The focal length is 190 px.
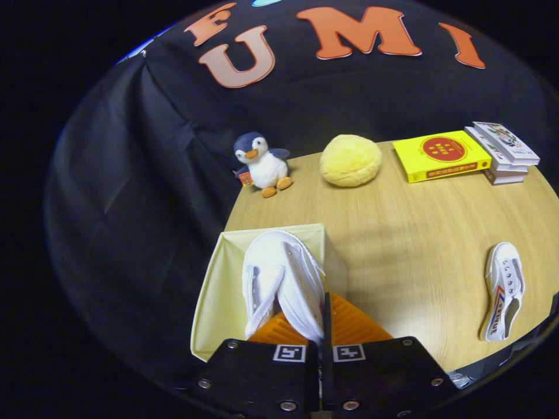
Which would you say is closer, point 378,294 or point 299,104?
point 378,294

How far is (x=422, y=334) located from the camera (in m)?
0.18

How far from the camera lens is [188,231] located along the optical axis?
33.20 inches

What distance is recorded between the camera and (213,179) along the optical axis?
90.8 centimetres

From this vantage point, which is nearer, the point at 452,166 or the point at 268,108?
the point at 452,166

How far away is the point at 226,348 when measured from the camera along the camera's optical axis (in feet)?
0.21

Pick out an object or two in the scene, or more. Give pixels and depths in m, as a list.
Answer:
- open storage box (220,290): 0.278 m
- white shoe (284,279): 0.121 m

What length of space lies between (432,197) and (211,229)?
3.053 feet

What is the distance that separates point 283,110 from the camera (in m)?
0.62

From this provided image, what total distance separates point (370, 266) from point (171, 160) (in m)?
0.89

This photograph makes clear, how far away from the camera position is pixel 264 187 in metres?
0.58

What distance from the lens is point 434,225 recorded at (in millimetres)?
300

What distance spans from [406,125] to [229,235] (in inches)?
26.28

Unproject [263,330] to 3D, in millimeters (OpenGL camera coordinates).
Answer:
(-14, -79, -89)

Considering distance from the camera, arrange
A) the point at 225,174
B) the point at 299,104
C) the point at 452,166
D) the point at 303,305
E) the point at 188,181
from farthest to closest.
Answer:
the point at 225,174 → the point at 188,181 → the point at 299,104 → the point at 452,166 → the point at 303,305

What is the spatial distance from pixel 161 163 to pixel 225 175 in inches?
13.59

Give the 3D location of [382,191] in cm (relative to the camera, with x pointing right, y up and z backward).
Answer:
(25.1, 5.5, -42.2)

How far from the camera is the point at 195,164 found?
32.28 inches
